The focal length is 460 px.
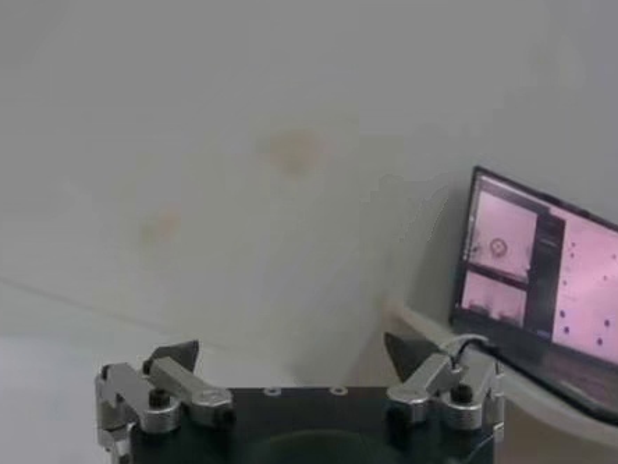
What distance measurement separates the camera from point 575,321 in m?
0.75

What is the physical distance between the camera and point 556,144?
81.3 cm

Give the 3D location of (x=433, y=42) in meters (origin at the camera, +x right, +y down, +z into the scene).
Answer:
(0.192, -0.294, 0.731)

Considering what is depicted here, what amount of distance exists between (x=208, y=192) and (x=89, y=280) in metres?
0.21

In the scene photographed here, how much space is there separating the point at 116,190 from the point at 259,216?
212mm

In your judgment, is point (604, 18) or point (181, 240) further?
point (604, 18)

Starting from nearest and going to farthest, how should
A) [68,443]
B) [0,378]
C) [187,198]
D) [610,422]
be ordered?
[68,443], [0,378], [610,422], [187,198]

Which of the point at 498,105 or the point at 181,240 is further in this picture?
the point at 498,105

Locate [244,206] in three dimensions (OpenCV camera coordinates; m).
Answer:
(-0.099, -0.038, 0.688)

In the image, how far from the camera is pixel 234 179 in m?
0.68

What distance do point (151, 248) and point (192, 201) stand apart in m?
0.09

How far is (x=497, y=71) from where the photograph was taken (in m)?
0.77

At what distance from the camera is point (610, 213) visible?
858 mm

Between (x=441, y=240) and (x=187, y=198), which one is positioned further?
(x=441, y=240)

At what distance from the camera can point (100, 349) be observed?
21.18 inches

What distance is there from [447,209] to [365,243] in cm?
15.1

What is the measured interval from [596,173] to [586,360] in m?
0.33

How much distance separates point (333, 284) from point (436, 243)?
0.19 m

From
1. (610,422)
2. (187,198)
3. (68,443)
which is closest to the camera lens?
(68,443)

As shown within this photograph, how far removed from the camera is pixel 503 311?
27.66 inches

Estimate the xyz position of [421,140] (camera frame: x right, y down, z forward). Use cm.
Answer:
(17.6, -14.6, 74.8)

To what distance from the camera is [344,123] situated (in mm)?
711

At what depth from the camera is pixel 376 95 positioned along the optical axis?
28.27 inches
